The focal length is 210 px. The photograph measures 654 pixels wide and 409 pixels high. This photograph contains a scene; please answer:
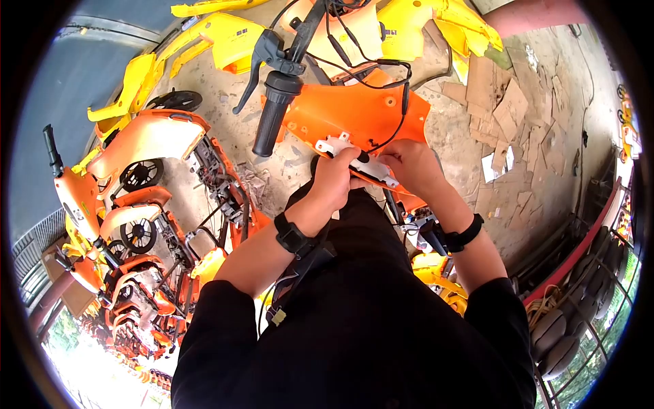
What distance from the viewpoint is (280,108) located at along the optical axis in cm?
27.3

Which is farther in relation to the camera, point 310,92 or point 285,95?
point 310,92

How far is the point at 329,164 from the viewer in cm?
31.3

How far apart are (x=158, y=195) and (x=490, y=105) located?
7.996 ft

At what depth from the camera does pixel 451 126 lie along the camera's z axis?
1.121 metres

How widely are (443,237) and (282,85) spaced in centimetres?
34.0

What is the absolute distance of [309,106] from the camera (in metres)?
0.344

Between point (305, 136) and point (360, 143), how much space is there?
119 millimetres

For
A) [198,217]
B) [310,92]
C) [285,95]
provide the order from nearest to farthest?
[285,95]
[310,92]
[198,217]

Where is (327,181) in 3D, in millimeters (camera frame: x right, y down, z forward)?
(-2, -34, 306)

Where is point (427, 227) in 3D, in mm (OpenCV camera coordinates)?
(174, 40, 340)

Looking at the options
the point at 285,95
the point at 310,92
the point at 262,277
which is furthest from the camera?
the point at 310,92

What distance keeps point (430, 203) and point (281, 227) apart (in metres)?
0.223

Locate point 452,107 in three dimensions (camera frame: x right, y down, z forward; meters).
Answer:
(0.807, -0.635, 1.080)

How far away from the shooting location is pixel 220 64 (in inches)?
33.18

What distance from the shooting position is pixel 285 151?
1224mm

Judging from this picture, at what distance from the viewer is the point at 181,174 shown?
124.6cm

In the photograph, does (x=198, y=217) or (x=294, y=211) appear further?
(x=198, y=217)

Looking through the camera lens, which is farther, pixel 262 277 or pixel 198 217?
pixel 198 217

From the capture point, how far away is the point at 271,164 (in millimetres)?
1228

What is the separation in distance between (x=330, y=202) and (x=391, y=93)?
220 mm

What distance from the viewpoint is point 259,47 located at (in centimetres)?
22.7

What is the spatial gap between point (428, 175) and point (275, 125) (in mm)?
239
